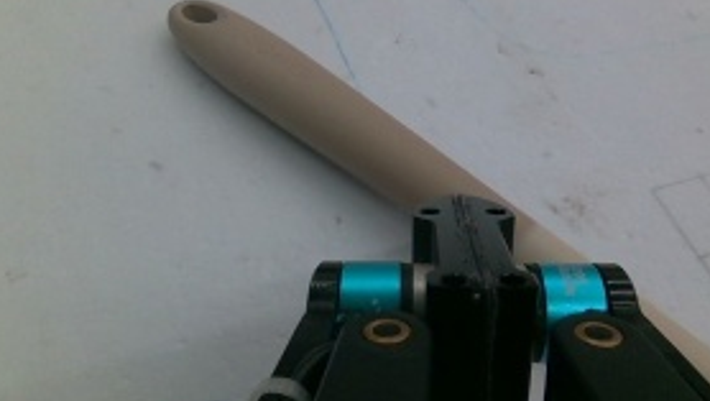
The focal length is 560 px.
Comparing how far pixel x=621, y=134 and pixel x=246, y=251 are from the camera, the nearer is pixel x=246, y=251.
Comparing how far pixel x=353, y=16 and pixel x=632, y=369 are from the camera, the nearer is pixel x=632, y=369.
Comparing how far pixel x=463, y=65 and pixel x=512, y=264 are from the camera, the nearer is pixel x=512, y=264.
